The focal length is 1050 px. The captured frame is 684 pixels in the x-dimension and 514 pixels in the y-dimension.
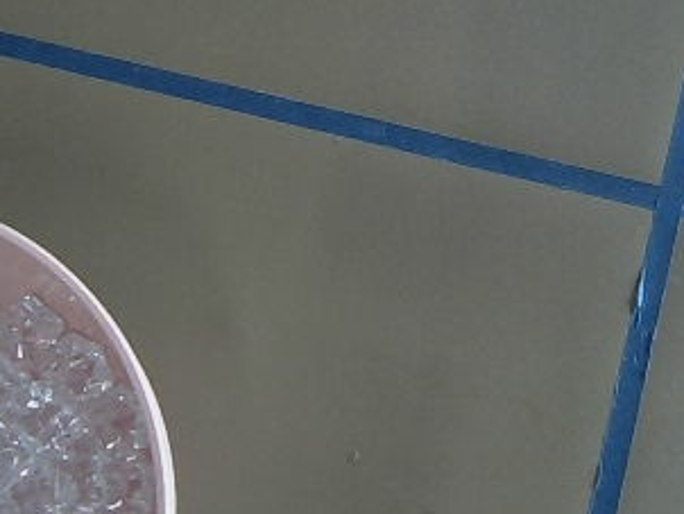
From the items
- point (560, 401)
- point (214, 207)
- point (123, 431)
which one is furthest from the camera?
point (214, 207)

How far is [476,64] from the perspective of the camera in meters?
0.422

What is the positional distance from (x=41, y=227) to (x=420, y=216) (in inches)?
5.97

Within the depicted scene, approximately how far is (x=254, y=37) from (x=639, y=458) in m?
0.227

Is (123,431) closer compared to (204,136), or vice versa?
(123,431)

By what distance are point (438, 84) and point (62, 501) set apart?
8.30 inches

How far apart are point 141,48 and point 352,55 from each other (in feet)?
0.286

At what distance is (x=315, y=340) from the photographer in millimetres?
411

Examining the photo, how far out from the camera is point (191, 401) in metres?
0.411

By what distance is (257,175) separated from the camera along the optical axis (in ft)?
1.390

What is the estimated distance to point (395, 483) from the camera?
39.9 centimetres

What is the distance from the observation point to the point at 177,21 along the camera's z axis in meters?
0.438

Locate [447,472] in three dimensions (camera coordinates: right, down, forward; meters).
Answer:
(0.040, 0.082, 0.397)

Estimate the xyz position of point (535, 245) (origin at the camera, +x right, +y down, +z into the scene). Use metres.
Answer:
(0.076, -0.004, 0.408)

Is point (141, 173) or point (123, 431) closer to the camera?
point (123, 431)

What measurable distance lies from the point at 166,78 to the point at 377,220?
10.5 cm

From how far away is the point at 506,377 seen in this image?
15.78 inches

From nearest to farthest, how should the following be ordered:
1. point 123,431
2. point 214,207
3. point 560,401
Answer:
point 123,431
point 560,401
point 214,207

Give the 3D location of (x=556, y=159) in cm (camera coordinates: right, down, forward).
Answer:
(8.6, -3.9, 41.3)

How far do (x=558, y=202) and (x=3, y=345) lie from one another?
213mm

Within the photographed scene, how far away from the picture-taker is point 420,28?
1.401 ft

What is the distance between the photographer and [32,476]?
1.213 feet
